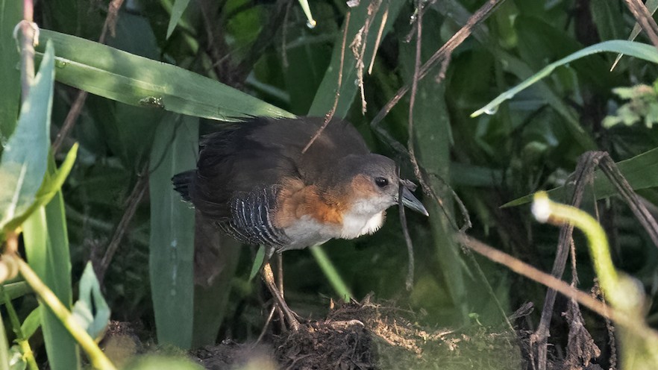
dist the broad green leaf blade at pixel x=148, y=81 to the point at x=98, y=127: 21.2 centimetres
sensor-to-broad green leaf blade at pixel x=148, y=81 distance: 82.4 centimetres
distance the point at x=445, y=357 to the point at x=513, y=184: 26.5 centimetres
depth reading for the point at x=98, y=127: 102.1 centimetres
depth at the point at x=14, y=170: 56.7 centimetres
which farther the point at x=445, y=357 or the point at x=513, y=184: the point at x=513, y=184
